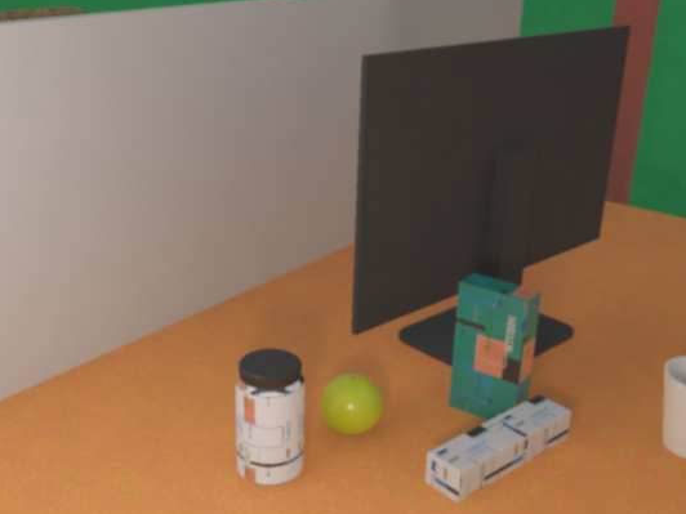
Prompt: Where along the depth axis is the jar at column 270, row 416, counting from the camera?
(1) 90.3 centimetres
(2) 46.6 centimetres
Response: 1

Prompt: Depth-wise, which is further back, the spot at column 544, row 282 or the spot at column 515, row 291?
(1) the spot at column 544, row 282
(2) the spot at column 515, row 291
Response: 1

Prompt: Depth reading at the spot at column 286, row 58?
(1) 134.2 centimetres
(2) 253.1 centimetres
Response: 1

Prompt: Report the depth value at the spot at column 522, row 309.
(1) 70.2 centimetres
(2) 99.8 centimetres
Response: 2

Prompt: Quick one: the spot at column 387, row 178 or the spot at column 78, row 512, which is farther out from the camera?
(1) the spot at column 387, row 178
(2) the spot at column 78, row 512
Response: 1

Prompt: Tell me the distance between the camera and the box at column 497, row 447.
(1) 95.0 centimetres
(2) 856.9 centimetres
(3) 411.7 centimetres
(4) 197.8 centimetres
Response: 1

